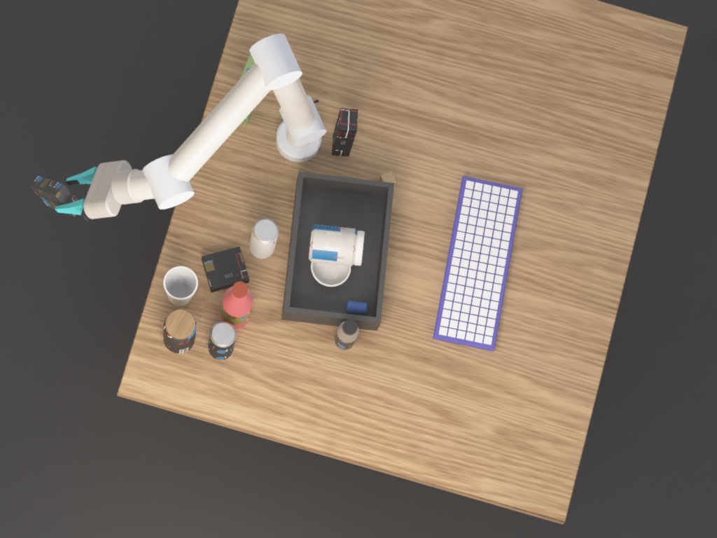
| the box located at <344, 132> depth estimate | 4.51 meters |
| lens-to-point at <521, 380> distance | 4.58 meters |
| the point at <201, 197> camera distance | 4.61 meters |
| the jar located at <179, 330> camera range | 4.40 meters |
